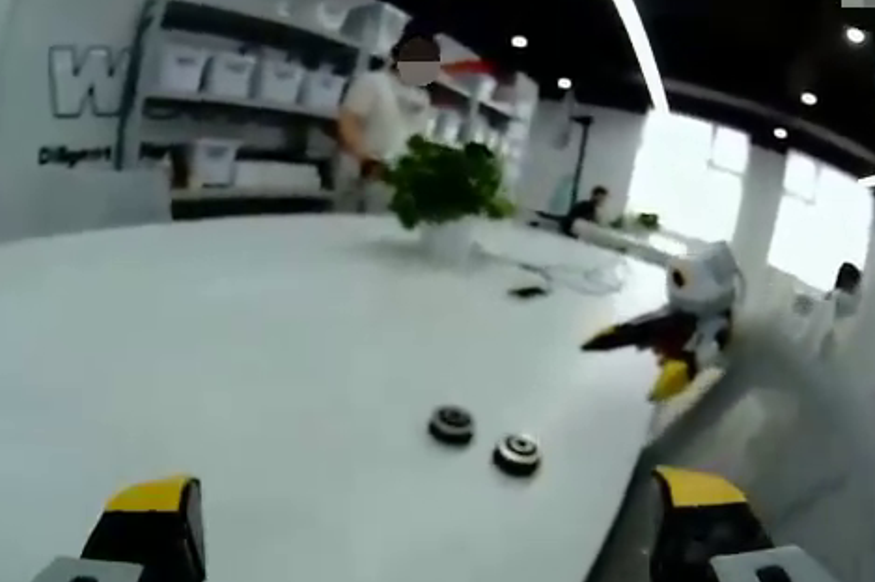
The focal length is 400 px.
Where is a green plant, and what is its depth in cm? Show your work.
Location: (441, 183)
Endpoints: (391, 185), (500, 172)
Size in the image = √((500 - 391)² + (185 - 172)²) = 110 px
Physical size ≈ 27.5 cm
Distance from the camera = focal length × physical size / size in the image = 400 × 27.5 / 110 = 100.0 cm
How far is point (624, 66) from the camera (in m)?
3.874
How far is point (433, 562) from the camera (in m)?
0.219
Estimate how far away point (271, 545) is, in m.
0.206
